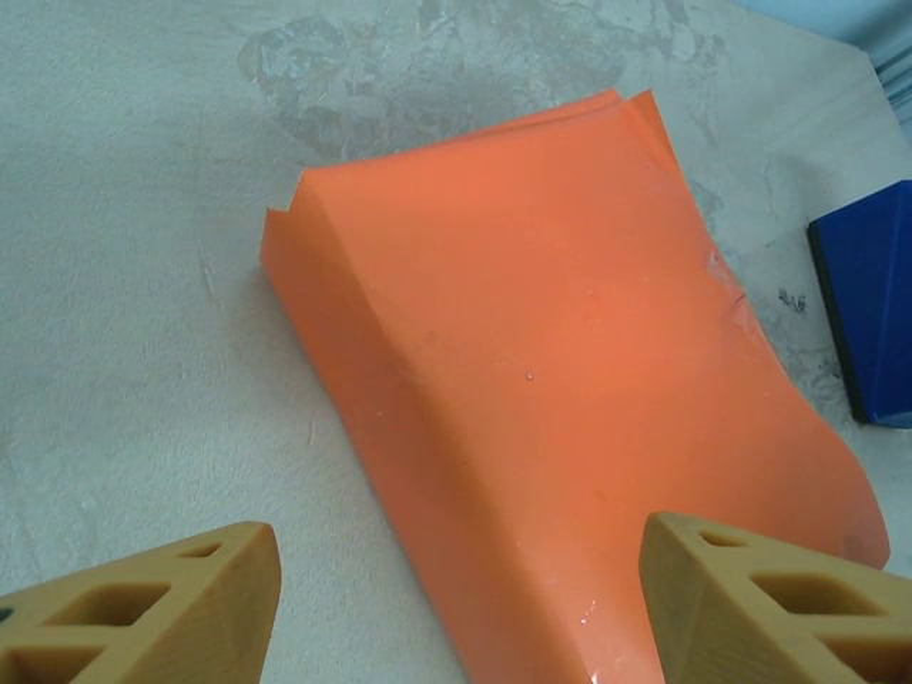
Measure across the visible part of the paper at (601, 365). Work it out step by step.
Real size ≈ 15.7 cm
Opposite edges: (373, 484), (742, 293)
Size in pixels = √((742 − 373)² + (484 − 293)²) = 416 px
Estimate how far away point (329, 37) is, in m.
0.255
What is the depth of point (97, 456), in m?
0.165
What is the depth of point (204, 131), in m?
0.212
